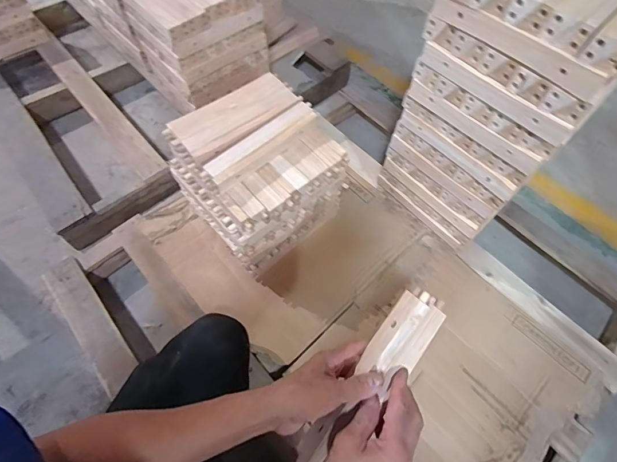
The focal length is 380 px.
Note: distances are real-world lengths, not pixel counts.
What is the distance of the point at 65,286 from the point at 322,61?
3.391ft

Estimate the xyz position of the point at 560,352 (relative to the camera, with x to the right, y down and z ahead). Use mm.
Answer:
(520, 248, 804)

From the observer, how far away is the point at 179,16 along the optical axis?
886 millimetres

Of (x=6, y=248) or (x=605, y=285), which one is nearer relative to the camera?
(x=605, y=285)

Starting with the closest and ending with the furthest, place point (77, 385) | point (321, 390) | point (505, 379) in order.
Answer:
point (321, 390)
point (505, 379)
point (77, 385)

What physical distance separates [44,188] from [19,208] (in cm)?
9.6

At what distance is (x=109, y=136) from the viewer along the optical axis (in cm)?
113.4

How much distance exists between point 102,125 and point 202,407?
986mm

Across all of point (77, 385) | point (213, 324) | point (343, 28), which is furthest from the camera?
point (343, 28)

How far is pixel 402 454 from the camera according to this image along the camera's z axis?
0.435 metres

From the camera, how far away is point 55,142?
1.179 meters

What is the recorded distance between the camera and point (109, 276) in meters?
0.989

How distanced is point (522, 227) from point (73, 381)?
114.6 centimetres

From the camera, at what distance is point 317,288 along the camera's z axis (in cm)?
88.0

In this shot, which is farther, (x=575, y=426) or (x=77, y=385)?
(x=77, y=385)

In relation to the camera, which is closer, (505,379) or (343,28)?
(505,379)

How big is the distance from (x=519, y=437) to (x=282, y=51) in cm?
120.4

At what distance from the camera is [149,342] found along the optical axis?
0.952m

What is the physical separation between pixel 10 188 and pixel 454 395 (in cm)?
129.9

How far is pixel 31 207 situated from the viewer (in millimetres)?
1118

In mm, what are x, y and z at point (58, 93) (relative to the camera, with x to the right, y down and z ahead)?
(-790, -439, 1197)

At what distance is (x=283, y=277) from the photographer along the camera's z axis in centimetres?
89.2

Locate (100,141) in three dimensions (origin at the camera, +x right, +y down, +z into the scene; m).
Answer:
(-0.668, -0.293, 1.232)
